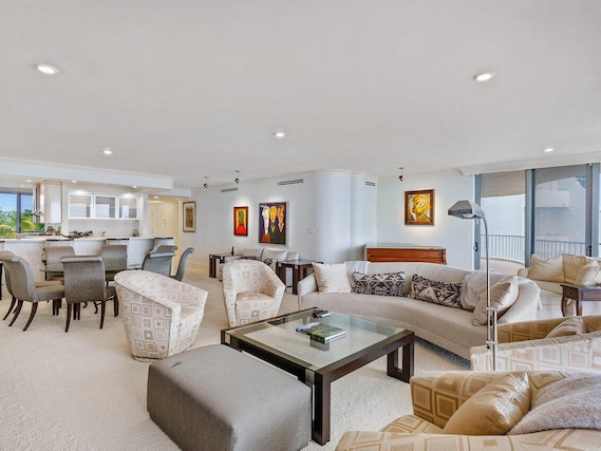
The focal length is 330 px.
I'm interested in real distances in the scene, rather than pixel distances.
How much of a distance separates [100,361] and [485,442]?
334 centimetres

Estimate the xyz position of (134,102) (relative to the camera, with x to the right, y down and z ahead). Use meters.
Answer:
(-1.50, -1.11, 2.98)

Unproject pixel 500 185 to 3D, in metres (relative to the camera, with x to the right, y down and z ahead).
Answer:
(3.87, -0.78, 6.28)

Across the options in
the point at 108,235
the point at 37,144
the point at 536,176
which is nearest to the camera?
the point at 37,144

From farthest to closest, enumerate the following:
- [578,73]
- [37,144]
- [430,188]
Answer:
1. [430,188]
2. [37,144]
3. [578,73]

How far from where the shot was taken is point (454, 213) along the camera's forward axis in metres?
2.03

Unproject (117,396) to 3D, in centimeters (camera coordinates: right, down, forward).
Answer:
(-139, 130, 252)

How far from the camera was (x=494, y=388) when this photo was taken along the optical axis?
127 cm

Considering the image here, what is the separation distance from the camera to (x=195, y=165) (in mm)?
6112

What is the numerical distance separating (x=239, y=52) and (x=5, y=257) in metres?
3.93

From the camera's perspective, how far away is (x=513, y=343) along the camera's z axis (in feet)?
6.34

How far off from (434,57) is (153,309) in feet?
10.0

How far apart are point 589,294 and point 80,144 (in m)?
6.65

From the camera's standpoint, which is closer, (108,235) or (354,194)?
(354,194)

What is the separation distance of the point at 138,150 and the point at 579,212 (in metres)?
7.12

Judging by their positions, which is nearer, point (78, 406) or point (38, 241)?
point (78, 406)

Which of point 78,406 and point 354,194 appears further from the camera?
point 354,194

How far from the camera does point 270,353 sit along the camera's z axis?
237 cm

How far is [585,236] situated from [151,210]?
13069 mm

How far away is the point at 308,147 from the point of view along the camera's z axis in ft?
15.4

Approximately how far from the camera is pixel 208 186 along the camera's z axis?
9.24 metres

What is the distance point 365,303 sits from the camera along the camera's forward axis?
3.80m

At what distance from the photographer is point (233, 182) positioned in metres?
8.54
